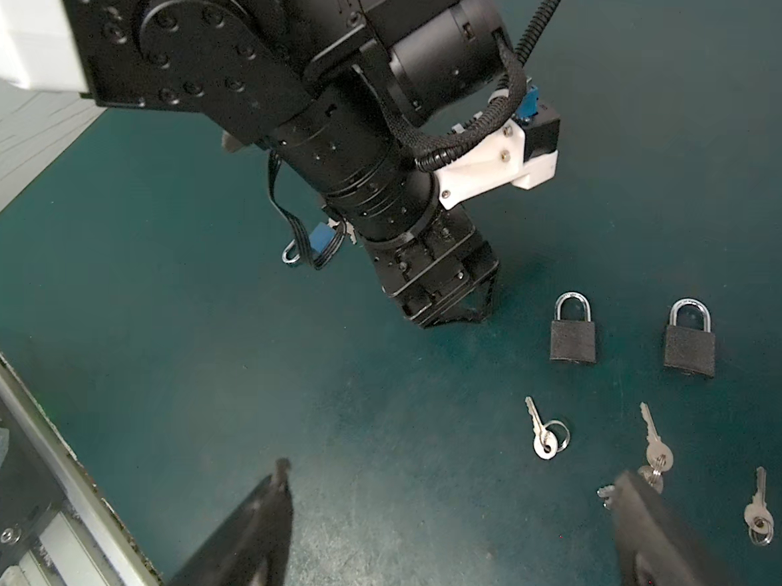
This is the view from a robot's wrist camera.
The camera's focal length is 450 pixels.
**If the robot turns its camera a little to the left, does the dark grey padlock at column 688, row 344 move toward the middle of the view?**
no

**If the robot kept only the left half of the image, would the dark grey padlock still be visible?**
no

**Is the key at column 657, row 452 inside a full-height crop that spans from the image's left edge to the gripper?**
no

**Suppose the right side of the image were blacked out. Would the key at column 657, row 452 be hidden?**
yes

